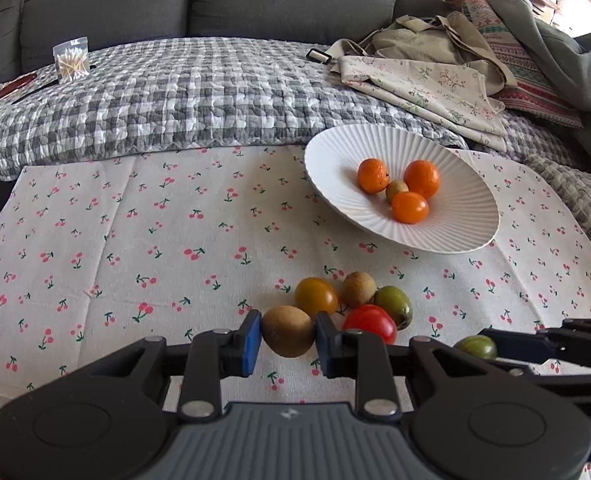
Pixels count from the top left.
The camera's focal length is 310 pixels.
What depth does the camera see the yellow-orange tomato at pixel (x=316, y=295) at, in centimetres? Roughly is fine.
roughly 21 centimetres
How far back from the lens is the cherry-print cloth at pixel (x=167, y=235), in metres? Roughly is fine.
roughly 0.27 metres
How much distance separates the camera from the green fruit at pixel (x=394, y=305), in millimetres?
roughly 214 millimetres
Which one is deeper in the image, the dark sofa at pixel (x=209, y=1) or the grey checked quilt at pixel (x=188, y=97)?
the dark sofa
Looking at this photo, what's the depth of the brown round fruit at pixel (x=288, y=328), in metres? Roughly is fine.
roughly 0.13 metres
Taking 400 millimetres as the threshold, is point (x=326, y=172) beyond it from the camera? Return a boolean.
false
